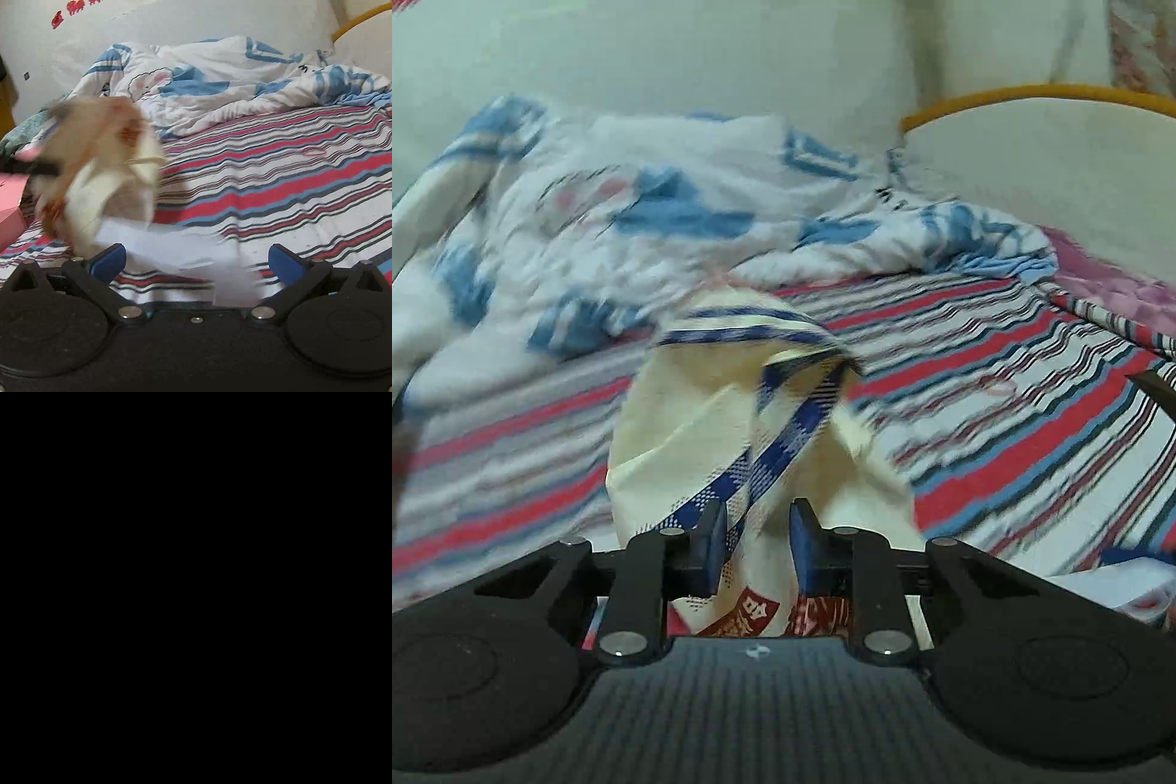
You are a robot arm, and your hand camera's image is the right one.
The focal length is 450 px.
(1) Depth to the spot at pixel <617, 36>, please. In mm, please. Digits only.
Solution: 945
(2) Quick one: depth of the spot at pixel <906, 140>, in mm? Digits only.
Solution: 1313
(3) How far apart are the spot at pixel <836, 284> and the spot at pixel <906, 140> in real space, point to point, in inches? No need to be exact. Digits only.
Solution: 38
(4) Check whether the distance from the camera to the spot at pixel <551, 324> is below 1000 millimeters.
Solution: yep
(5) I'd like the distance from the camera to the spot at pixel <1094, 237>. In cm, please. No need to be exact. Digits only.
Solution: 82
